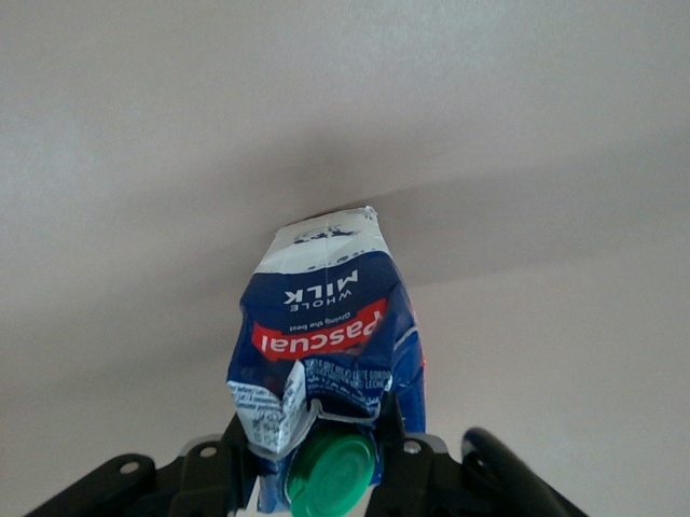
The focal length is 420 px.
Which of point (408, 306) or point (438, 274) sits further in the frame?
point (438, 274)

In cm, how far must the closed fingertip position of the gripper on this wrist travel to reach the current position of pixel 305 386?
3.7

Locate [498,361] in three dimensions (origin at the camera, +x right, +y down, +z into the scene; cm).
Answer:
(13.2, 8.9, 36.5)

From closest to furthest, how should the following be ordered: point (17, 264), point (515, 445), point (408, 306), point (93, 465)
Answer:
point (408, 306), point (17, 264), point (515, 445), point (93, 465)

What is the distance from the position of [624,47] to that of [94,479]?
0.352 metres

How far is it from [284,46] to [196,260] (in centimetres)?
17.6

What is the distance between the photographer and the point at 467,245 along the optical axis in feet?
1.066

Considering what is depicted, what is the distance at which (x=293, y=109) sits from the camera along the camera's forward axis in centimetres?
29.3

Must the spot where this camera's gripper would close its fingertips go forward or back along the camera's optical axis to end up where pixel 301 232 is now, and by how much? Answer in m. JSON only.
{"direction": "forward", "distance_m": 0.082}

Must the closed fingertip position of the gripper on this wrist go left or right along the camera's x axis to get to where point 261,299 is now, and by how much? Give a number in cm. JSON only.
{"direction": "left", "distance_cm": 2.3}

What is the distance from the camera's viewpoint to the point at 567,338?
0.353 m

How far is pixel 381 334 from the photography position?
137 mm

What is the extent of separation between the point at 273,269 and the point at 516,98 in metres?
0.211

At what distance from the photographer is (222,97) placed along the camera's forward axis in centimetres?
29.2

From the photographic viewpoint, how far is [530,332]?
1.154ft

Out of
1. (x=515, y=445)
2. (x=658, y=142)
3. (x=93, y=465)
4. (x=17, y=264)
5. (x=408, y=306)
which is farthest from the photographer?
(x=93, y=465)

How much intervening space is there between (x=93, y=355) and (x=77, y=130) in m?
0.203

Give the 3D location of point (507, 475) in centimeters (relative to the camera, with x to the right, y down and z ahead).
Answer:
(3.9, 5.2, 10.1)

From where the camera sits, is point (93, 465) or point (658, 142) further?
point (93, 465)

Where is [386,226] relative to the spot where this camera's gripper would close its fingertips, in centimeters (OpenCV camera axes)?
(4.1, -8.6, 15.9)

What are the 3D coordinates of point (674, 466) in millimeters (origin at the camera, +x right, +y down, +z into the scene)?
(317, 201, 402)

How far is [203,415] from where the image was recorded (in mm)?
403

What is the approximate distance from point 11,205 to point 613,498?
61.9 centimetres

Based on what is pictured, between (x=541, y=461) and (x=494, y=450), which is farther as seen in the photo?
(x=541, y=461)

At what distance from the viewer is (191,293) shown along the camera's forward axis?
353 mm

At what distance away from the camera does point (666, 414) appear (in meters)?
0.378

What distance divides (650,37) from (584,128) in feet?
0.208
